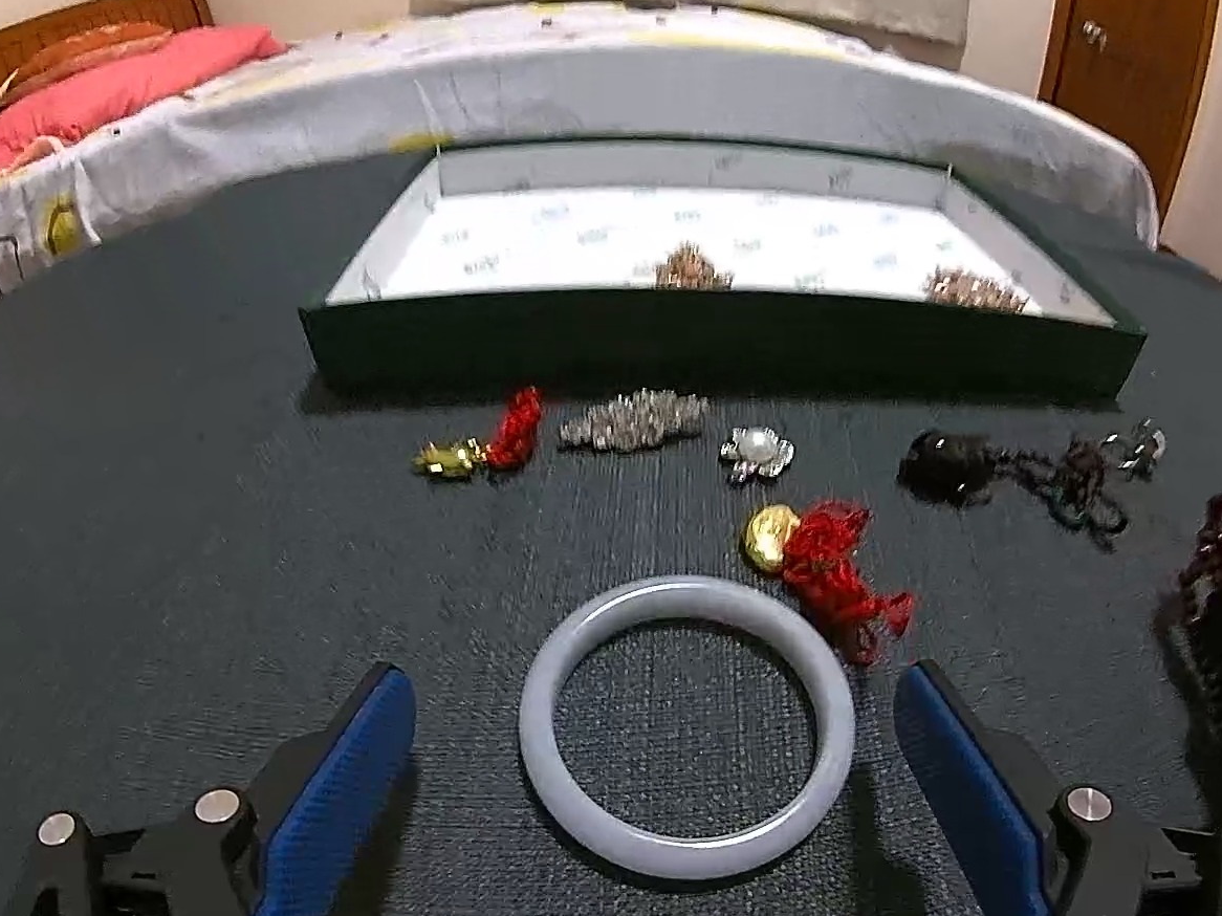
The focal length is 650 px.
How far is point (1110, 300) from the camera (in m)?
0.231
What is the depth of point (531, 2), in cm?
146.2
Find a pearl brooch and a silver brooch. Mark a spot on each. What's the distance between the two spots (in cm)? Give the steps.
Pearl brooch: at (759, 453), depth ≈ 18.6 cm
Silver brooch: at (633, 421), depth ≈ 19.2 cm
Offset in the image plane ≈ 3.8 cm
Depth offset = 19.2 - 18.6 = 0.6 cm
Straight-line distance = √(offset in the image plane² + depth offset²) = √(3.8² + 0.6²) = 3.8 cm
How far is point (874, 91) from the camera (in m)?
0.523
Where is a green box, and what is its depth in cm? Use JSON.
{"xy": [720, 351], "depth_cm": 20.9}
